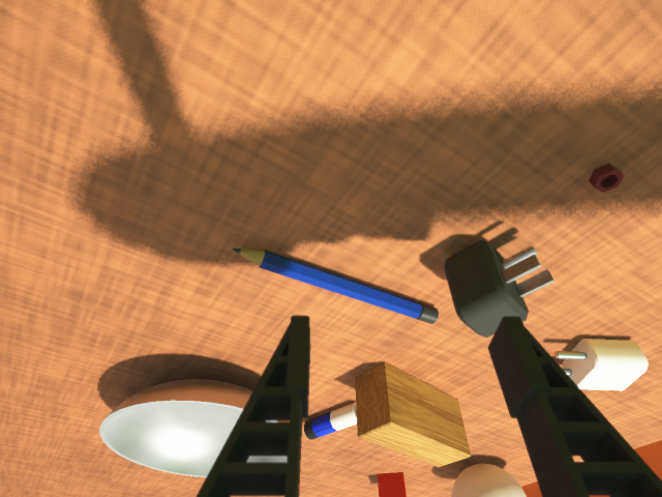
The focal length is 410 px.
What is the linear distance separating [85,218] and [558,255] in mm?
222

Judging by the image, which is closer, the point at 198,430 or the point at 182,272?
the point at 182,272

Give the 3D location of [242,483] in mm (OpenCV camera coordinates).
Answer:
(-23, 61, 108)

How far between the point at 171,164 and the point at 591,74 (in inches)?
6.18

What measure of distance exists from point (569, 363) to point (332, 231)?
184 mm

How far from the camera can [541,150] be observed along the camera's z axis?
0.527ft

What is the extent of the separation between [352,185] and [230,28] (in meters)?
0.073

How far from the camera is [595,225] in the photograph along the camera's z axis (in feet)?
0.614

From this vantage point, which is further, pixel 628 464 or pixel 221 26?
pixel 221 26

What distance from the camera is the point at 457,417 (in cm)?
29.0

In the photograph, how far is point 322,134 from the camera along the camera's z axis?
156 millimetres

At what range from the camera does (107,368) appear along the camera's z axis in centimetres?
27.4

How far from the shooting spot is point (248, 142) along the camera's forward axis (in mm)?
158

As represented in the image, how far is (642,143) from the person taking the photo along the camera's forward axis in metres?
0.159

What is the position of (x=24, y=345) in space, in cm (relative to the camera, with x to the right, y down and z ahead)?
(-19.1, 6.0, 25.5)

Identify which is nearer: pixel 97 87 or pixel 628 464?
pixel 628 464

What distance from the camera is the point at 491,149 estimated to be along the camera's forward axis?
0.526 feet
